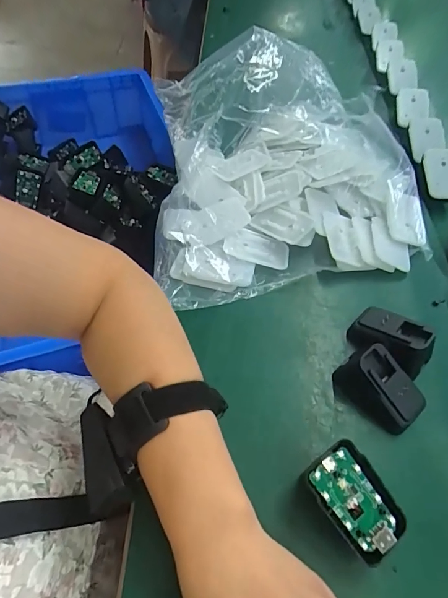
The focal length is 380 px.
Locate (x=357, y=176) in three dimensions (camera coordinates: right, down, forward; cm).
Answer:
(14.6, -13.4, 41.4)

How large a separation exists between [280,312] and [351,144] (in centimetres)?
20.9

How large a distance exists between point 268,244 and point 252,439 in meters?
0.194

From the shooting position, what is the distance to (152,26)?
1.147 meters

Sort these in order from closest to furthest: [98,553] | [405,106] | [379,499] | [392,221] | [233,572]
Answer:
[233,572] < [379,499] < [98,553] < [392,221] < [405,106]

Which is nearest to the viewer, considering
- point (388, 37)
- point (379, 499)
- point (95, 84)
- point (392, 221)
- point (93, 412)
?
point (379, 499)

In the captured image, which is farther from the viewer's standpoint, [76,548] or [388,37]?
[388,37]

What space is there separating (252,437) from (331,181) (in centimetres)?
27.9

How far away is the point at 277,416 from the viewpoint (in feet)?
0.981

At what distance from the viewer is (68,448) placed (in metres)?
0.349

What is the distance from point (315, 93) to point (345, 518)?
0.412 meters

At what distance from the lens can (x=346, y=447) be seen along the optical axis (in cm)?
26.0

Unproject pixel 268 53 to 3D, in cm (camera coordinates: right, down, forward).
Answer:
(4.9, -26.7, 41.3)

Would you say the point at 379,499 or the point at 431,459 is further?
the point at 431,459

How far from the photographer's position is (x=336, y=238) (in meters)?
0.386

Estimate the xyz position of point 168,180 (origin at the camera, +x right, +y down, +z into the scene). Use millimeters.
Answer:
(-92, -198, 634)

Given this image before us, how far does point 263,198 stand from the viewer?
410 mm

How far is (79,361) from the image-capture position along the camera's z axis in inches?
19.10

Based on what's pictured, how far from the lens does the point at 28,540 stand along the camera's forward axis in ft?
0.885

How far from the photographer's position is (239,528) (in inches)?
8.68

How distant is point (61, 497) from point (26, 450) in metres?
0.048

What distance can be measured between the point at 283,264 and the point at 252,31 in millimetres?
267
